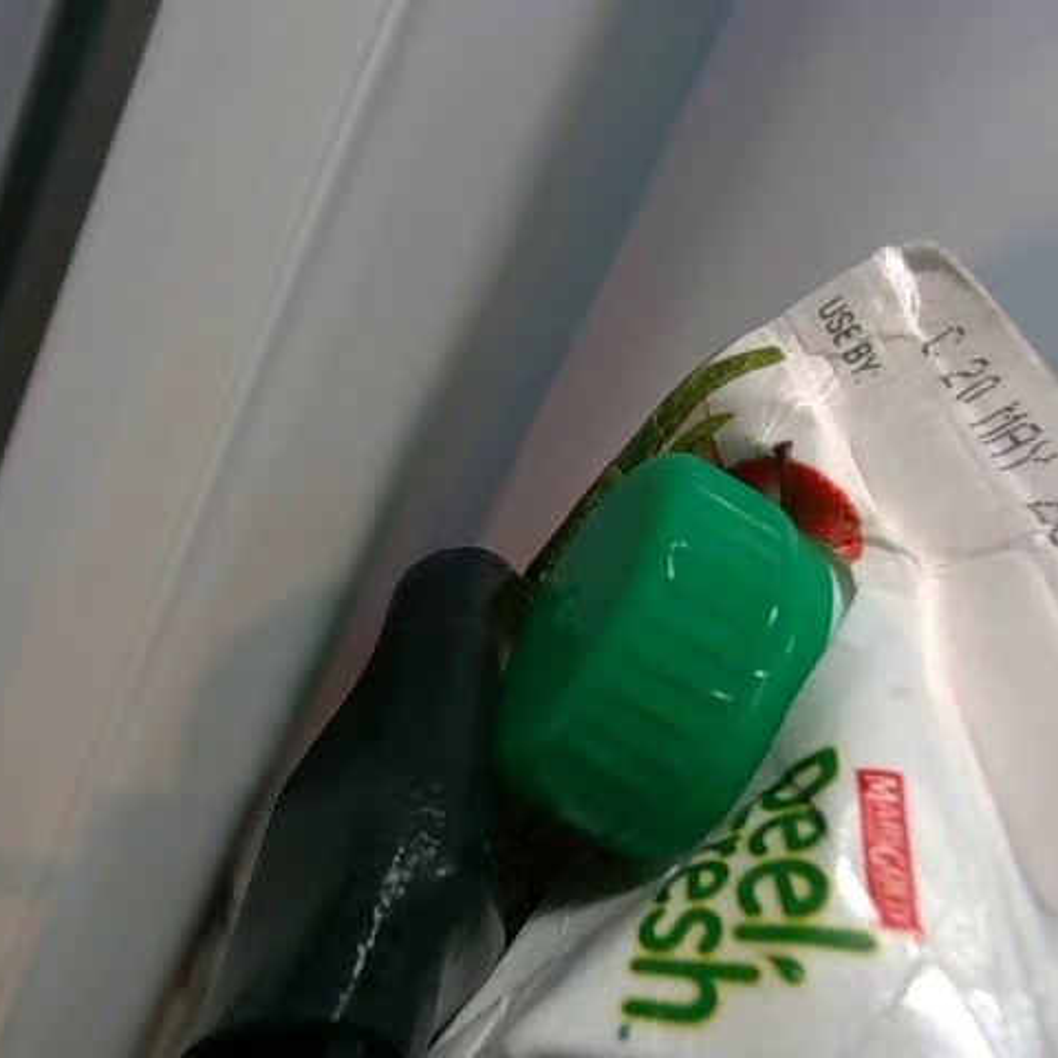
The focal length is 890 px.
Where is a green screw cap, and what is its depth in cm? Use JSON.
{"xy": [679, 622], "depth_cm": 6.0}
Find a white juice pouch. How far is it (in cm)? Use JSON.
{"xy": [1003, 671], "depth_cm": 6.3}
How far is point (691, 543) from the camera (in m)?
0.062
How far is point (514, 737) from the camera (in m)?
0.064
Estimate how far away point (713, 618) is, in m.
0.060
